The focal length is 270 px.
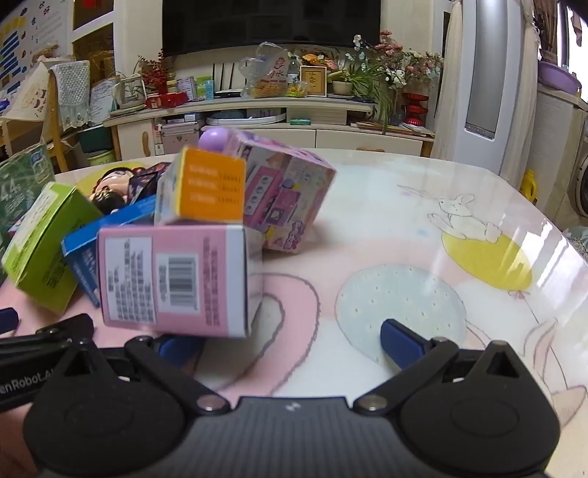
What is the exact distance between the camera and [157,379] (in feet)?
0.202

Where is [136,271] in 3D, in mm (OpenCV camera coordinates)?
(-60, 5, 92)

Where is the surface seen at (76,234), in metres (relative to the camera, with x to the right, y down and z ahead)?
(-0.134, -0.015, 0.128)

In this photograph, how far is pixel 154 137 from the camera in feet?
3.460

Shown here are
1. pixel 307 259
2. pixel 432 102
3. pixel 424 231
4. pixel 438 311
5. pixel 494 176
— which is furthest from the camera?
pixel 432 102

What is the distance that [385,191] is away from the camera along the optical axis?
0.918ft

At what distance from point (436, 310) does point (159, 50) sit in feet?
5.231

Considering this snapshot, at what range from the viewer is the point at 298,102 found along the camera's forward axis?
99.8cm

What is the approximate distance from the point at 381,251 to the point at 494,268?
0.099m

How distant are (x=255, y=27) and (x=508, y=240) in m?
1.353

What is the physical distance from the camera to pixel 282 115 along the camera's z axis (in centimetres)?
107.3

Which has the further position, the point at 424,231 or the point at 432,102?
the point at 432,102

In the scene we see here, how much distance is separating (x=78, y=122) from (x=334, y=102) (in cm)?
129.8

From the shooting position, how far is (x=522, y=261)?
0.602ft

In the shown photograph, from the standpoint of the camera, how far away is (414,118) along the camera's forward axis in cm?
115.9

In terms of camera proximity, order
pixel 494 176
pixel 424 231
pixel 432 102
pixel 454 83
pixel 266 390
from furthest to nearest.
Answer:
pixel 432 102 > pixel 454 83 > pixel 494 176 > pixel 424 231 > pixel 266 390

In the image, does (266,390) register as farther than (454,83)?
No

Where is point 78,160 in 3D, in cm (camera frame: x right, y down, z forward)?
(-130.1, -58.8, 118.9)

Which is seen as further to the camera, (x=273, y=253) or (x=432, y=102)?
(x=432, y=102)

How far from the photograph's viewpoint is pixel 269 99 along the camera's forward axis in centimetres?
100.1

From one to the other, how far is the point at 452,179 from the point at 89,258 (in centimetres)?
40.6

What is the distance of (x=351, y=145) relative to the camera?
1.092 meters

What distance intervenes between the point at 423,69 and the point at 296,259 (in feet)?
4.263
